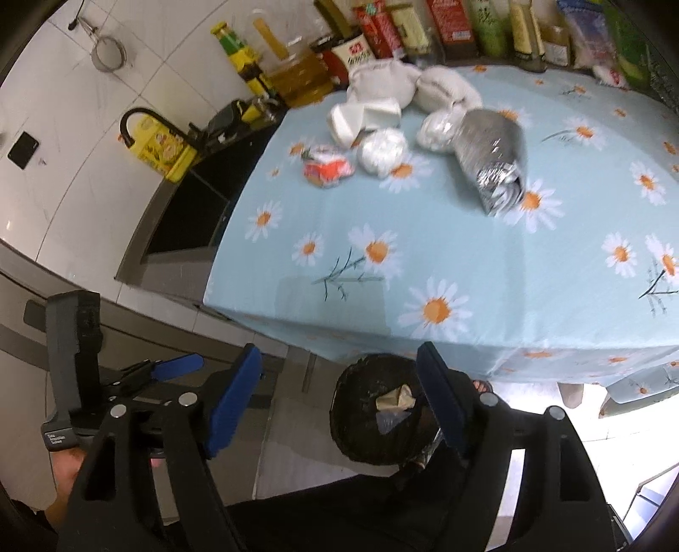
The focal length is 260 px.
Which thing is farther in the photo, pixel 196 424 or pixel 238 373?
pixel 238 373

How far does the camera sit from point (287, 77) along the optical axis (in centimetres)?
37.9

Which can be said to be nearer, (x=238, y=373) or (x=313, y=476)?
(x=238, y=373)

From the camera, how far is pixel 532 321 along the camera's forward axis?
0.145 m

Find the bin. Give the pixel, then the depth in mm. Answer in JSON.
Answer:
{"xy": [361, 442], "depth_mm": 495}

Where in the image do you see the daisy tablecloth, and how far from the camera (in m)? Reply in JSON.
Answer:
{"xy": [487, 263], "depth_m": 0.177}

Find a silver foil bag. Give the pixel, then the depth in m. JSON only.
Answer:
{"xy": [492, 166], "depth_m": 0.150}

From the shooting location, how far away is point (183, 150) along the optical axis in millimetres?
623

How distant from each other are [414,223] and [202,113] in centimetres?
75.2

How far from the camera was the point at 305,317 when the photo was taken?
23.8 centimetres

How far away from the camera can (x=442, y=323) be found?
0.178 metres

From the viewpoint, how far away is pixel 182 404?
6.9 centimetres

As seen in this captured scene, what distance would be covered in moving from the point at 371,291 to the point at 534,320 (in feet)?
0.439

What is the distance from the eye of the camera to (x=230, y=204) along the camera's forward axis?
2.522 ft

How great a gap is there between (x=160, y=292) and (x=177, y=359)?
282mm

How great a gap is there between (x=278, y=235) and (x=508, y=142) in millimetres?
259

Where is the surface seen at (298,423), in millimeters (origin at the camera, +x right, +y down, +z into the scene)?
(-173, 659, 1076)

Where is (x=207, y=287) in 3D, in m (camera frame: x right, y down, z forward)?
(-0.179, 0.008, 0.333)

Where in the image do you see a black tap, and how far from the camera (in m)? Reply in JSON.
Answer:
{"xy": [164, 120], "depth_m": 0.486}

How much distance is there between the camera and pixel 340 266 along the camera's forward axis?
240 millimetres

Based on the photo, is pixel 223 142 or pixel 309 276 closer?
pixel 309 276

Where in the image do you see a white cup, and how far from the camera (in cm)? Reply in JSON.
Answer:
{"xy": [361, 119], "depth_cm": 25.5}

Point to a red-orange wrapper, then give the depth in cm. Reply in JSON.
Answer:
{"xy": [326, 169], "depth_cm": 26.4}
